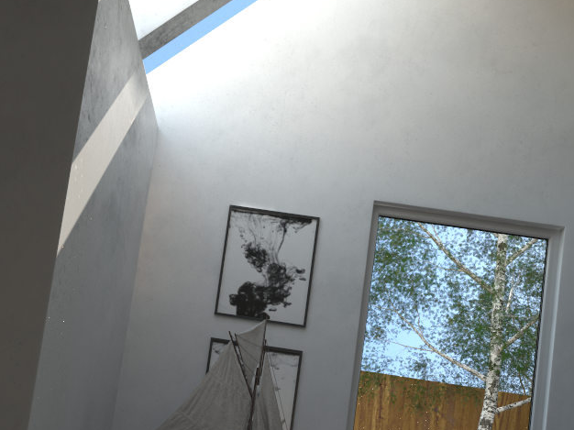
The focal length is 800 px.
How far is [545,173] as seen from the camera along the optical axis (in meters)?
4.40

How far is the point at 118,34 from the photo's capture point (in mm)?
2900

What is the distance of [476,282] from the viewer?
4.33 m

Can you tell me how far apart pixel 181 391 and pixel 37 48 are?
208cm

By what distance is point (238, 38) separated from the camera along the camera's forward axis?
4455mm

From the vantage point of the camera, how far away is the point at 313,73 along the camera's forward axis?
14.6ft

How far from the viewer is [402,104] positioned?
14.6ft

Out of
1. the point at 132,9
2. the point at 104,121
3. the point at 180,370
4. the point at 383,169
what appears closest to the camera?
the point at 104,121

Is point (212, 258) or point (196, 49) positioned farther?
point (196, 49)

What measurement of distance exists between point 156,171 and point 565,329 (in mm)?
2237

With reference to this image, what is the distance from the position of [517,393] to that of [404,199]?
115 centimetres

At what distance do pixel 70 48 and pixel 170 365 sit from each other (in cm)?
200

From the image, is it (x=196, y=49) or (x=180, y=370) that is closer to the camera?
(x=180, y=370)

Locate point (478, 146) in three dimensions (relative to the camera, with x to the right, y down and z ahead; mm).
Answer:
(990, -345, 4412)

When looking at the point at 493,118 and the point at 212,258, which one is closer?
the point at 212,258

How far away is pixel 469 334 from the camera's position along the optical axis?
14.0 ft

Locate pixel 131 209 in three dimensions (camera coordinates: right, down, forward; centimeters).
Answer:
(-72, -3, 370)

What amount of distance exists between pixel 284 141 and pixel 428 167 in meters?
0.76

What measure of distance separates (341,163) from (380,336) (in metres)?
0.93

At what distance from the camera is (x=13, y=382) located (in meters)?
2.21

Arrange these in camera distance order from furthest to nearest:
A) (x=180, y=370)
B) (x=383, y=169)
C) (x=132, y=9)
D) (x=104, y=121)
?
(x=383, y=169)
(x=180, y=370)
(x=132, y=9)
(x=104, y=121)

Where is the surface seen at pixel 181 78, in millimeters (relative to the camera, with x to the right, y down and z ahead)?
(-561, -724, 4378)

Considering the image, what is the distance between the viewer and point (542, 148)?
4.43m
